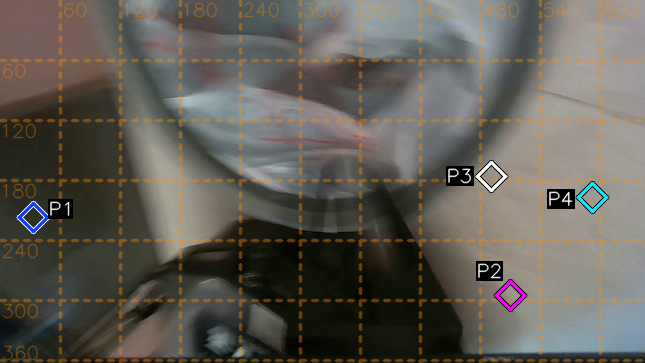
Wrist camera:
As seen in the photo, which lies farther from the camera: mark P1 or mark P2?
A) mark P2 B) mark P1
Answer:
B
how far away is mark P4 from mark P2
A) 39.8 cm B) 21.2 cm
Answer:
B
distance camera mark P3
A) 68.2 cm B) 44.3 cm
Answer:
B
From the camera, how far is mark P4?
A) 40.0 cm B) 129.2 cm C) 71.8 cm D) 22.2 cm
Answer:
A
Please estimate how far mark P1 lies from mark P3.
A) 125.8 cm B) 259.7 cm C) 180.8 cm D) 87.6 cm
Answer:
D
